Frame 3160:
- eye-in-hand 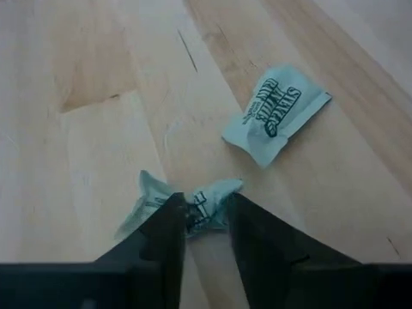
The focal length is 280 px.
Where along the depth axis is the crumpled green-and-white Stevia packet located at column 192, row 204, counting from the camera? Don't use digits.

One hundred ten millimetres.

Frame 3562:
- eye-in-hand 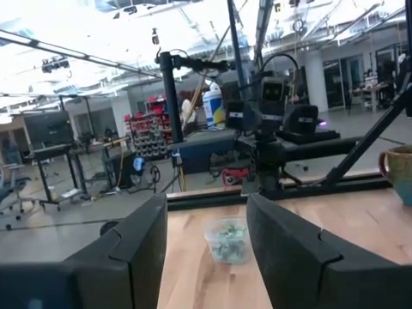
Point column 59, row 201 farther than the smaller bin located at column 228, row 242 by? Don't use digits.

Three thousand forty-eight millimetres.

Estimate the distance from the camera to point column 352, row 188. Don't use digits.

Six hundred thirty millimetres.

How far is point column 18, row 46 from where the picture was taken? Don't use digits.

Three thousand nine hundred seventy-one millimetres.

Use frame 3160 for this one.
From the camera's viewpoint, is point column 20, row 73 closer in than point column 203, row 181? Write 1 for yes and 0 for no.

0

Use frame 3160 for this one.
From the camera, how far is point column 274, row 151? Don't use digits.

One hundred twenty millimetres.

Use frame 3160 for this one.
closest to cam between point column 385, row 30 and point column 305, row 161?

Point column 305, row 161.

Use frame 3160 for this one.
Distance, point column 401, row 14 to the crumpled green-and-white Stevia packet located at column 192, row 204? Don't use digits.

One hundred sixty-two millimetres.

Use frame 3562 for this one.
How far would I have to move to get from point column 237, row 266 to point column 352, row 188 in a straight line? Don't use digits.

Three hundred seventy millimetres.

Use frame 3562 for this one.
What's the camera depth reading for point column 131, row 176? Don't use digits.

Three thousand eight hundred eleven millimetres.

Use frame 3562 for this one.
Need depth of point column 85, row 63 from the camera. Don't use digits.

Four thousand five hundred twenty-six millimetres.

